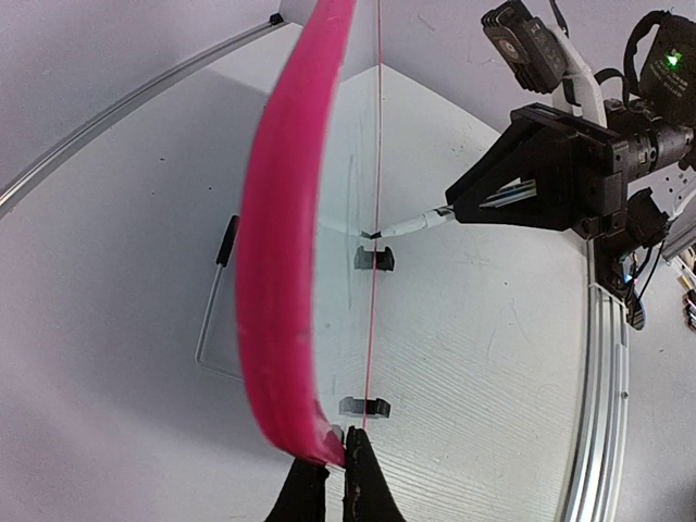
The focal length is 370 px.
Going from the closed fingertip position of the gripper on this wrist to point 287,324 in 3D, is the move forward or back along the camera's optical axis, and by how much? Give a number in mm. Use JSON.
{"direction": "back", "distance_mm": 38}

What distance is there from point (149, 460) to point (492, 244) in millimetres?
465

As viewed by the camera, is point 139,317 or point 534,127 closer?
point 534,127

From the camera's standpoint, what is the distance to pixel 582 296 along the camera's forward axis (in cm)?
48.5

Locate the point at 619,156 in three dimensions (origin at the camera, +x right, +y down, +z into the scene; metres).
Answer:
(0.158, -0.055, 0.162)

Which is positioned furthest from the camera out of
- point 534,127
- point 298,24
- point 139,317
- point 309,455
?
point 298,24

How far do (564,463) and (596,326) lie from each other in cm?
21.6

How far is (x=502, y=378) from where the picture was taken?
0.368m

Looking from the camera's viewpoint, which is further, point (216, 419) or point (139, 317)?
point (139, 317)

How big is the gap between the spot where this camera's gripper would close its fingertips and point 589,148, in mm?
202

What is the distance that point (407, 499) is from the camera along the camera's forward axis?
27.5 cm

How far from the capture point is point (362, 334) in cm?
34.8

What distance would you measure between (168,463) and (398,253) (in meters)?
0.316

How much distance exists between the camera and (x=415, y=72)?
0.674 m

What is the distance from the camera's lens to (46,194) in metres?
0.321

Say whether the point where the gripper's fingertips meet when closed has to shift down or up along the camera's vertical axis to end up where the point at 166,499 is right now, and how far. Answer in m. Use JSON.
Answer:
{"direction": "down", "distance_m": 0.140}

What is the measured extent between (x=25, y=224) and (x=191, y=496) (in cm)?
31.8

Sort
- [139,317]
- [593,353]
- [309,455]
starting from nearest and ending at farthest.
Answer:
[309,455] → [139,317] → [593,353]

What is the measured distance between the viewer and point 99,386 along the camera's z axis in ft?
0.825

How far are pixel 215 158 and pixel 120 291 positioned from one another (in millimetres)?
196

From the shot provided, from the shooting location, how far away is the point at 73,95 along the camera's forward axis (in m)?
0.357

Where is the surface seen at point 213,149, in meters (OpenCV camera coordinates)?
(-0.152, -0.128, 0.422)

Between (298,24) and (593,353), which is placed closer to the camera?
(593,353)

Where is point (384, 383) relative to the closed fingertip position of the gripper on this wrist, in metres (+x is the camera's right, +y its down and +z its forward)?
(0.042, 0.068, 0.236)

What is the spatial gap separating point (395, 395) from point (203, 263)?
0.220m

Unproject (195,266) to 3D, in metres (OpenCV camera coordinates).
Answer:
(-0.137, 0.012, 0.336)

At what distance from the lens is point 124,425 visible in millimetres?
243
